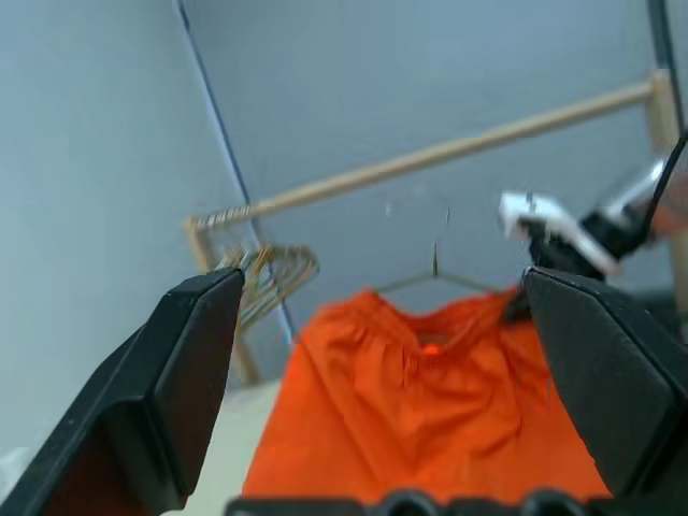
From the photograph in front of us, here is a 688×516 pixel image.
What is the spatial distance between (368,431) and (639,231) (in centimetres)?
28.6

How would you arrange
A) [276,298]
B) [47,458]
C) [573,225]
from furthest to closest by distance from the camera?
[276,298]
[573,225]
[47,458]

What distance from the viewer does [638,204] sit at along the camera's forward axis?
35.7 centimetres

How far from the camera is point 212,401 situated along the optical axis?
8.2 cm

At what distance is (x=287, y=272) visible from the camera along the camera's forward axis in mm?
769

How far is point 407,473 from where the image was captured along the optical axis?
1.187 feet

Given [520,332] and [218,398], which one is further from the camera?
[520,332]

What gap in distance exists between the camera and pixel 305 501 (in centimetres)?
5.1

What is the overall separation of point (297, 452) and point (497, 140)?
468 millimetres

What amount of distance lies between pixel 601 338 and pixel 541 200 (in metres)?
0.331

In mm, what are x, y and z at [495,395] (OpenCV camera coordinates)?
(139, 125, 387)

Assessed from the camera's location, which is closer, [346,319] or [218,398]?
[218,398]

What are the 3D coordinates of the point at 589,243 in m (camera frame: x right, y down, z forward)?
(0.201, -0.013, 0.343)

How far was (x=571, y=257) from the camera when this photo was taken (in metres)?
0.346

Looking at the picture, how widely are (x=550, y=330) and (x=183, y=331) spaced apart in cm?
7.7

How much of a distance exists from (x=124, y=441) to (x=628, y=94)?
66.8 centimetres

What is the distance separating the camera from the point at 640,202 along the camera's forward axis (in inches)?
14.02

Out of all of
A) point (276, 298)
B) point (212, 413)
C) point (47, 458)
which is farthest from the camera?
point (276, 298)

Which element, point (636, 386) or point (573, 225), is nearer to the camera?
point (636, 386)

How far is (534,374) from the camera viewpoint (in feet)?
1.255

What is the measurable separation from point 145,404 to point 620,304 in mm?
81

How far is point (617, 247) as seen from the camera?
348 millimetres

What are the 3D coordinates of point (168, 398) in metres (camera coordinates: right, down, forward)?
(-0.027, 0.021, 0.065)
